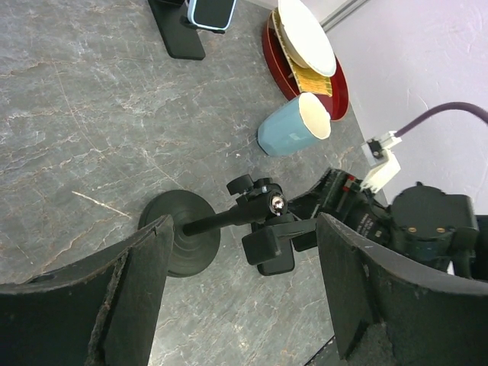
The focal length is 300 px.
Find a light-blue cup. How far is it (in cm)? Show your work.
Pixel: (299, 125)
Edge pixels: (262, 148), (325, 108)
Span in the image = √((325 − 262)² + (148 − 108)²) = 75 px
Actual span ≈ 12.5 cm
Depth = focal length × actual span ÷ span in the image = 300 × 12.5 ÷ 75 = 50.0 cm
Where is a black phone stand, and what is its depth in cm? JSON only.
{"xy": [178, 32], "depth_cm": 48.0}
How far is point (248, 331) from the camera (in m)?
0.414
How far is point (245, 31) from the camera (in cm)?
61.8
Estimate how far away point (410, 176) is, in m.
0.813
